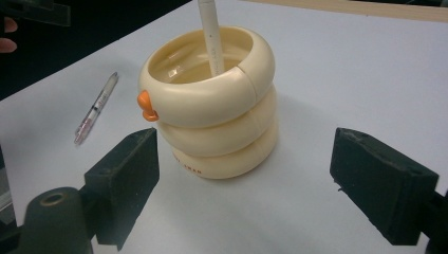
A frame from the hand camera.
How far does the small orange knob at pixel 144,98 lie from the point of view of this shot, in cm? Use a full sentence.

Along the camera's viewing axis, the small orange knob at pixel 144,98 is 14.7 cm out.

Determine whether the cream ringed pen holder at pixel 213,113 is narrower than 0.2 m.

yes

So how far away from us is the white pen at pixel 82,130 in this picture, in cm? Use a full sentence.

The camera is separated from the white pen at pixel 82,130 by 28.3 cm.

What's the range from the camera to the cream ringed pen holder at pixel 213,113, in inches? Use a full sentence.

Looking through the camera, the cream ringed pen holder at pixel 213,113 is about 5.5 in away.

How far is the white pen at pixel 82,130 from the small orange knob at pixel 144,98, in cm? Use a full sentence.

The direct distance between the white pen at pixel 82,130 and the small orange knob at pixel 144,98 works out to 18.5 cm.

